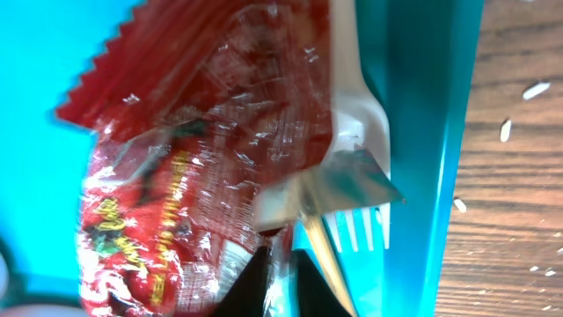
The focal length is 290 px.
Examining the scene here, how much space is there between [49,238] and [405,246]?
0.163 metres

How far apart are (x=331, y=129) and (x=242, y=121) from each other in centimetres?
2.6

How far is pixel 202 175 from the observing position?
0.296ft

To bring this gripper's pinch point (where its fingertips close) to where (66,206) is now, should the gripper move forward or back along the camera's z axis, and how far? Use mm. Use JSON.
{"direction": "forward", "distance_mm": 29}

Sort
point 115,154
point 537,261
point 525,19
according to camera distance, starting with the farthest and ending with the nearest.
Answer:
point 537,261 → point 115,154 → point 525,19

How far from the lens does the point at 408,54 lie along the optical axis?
0.242ft

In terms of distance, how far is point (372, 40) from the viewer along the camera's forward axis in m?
0.074

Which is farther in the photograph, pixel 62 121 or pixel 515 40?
pixel 62 121

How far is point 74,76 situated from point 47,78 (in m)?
0.010

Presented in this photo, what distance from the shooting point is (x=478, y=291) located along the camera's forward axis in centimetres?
12.7

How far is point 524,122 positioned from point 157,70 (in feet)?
0.357

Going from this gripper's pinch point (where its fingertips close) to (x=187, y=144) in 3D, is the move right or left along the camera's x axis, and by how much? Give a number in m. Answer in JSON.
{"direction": "left", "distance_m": 0.028}

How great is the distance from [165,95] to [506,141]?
105 millimetres

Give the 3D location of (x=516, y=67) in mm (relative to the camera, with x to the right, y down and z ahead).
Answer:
(64, -25, 77)

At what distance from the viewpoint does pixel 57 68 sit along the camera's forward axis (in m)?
0.090

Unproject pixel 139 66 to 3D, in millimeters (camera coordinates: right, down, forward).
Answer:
(-41, -26, 81)

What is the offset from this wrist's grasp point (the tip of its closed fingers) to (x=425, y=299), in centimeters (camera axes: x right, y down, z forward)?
(5.7, 2.2, 1.6)

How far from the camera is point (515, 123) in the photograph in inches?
3.35

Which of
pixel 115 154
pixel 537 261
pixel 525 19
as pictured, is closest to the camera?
pixel 525 19

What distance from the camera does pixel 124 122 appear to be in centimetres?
8.8

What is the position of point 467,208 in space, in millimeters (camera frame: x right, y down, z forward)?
(68, 18, 104)

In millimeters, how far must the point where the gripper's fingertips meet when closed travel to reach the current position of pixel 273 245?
8

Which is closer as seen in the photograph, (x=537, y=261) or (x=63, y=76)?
(x=63, y=76)

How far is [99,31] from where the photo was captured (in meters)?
0.082

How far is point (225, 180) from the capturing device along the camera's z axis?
0.295 ft

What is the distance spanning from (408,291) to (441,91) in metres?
0.083

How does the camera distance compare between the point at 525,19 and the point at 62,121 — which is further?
the point at 62,121
